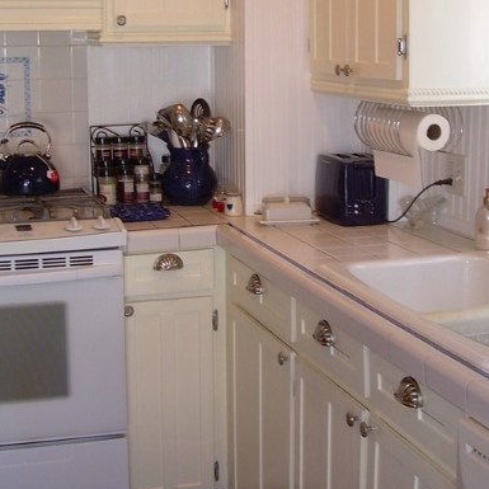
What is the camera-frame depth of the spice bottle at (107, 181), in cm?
364.2
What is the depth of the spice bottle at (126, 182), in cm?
350.7
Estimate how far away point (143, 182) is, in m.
3.497
